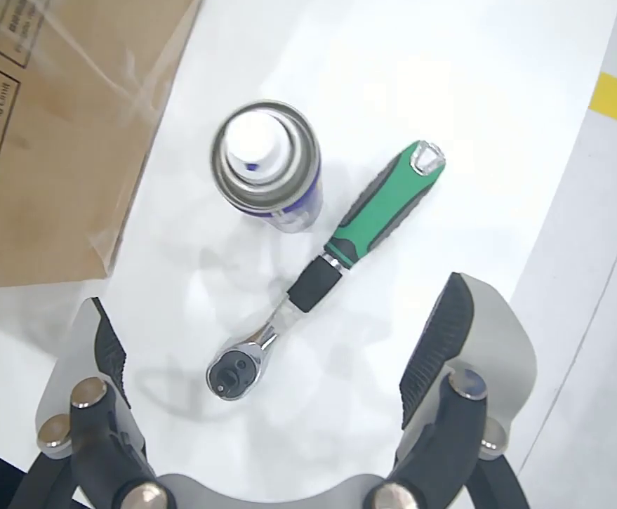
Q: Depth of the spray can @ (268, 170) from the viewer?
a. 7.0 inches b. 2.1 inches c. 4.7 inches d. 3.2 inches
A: c
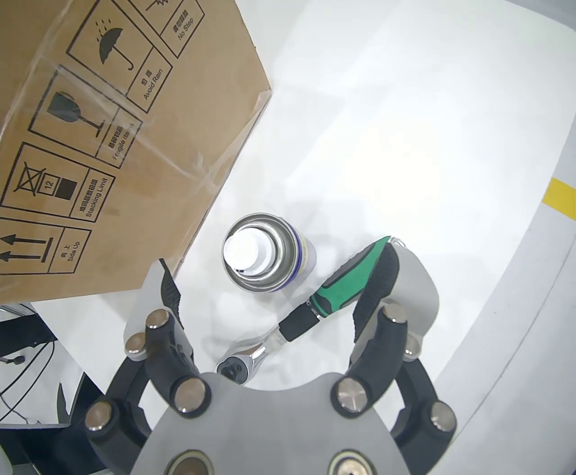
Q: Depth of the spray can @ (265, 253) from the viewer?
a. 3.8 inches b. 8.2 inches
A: a
